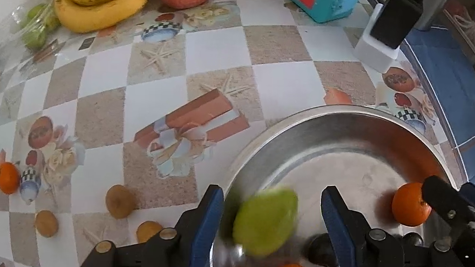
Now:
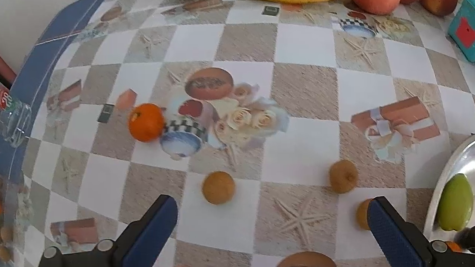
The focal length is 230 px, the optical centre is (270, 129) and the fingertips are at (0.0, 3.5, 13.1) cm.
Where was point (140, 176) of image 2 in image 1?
[15, 222]
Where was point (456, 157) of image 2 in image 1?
[249, 152]
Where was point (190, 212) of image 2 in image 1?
[42, 246]
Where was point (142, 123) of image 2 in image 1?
[3, 180]
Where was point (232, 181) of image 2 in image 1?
[54, 217]
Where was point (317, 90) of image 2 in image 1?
[106, 116]
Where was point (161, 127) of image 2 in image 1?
[18, 179]
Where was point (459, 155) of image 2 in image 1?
[255, 149]
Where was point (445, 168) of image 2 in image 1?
[229, 170]
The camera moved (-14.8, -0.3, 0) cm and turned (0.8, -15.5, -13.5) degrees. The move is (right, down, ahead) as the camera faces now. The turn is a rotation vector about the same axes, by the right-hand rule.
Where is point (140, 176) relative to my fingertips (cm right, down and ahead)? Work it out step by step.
In image 1: (15, 222)
Lens distortion: too large to triangulate
Estimated depth ≈ 19.4 cm
Right of the camera ≈ -12.7 cm
Down from the camera ≈ 4.6 cm
From the fingertips = (right, down, depth) - fingertips = (-12.7, 4.6, 19.4) - (0.0, 3.5, 13.1) = (-12.7, 1.1, 6.3) cm
Would the fingertips close on that exact spot? no
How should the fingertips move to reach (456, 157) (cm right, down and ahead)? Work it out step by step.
In image 1: (249, 152)
Lens distortion: too large to triangulate
Estimated depth ≈ 15.5 cm
Right of the camera ≈ 16.7 cm
Down from the camera ≈ 2.5 cm
From the fingertips = (right, down, depth) - fingertips = (16.7, 2.5, 15.5) - (0.0, 3.5, 13.1) = (16.7, -1.0, 2.4) cm
Would the fingertips close on that exact spot? no
